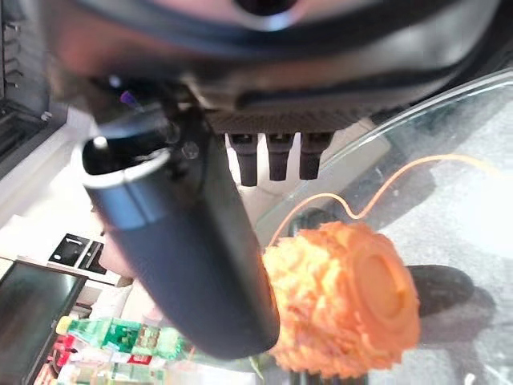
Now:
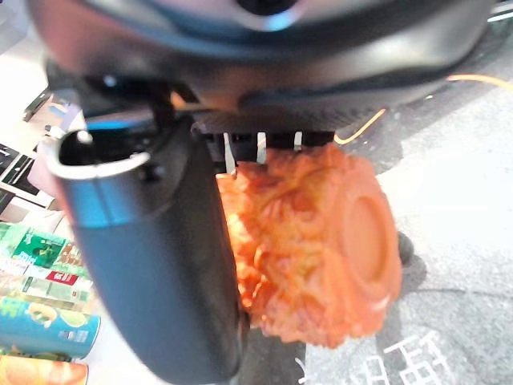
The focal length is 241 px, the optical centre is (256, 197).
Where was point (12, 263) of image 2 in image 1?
[101, 352]
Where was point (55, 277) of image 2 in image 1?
[135, 359]
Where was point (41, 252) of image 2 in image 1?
[123, 339]
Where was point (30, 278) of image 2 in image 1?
[116, 364]
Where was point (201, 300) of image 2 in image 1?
on the gripper
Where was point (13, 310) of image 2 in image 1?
out of view
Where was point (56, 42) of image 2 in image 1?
on the gripper
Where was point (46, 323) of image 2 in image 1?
out of view
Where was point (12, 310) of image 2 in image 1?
out of view
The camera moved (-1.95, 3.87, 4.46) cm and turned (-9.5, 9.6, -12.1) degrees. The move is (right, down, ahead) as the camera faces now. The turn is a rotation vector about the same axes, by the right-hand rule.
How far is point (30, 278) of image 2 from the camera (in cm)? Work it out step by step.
In image 1: (116, 364)
Lens distortion: small
Without the rotation = (116, 364) rotated by (9.5, -9.6, 12.1) degrees = (42, 290)
Parallax in x = 42 - 30 = 12 px
Pixels from centre = 42 - 256 = -214 px
Depth = (focal length * move right - pixels from centre * move ahead) / parallax = (241 * (-1.95) - (-214) * 4.46) / 12 = (-469.95 - (-954.44)) / 12 = 484.49 / 12 = 40.4 cm
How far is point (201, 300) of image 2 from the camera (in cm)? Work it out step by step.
In image 1: it moves with the camera, so can't triangulate
Estimated depth ~ 5.9 cm
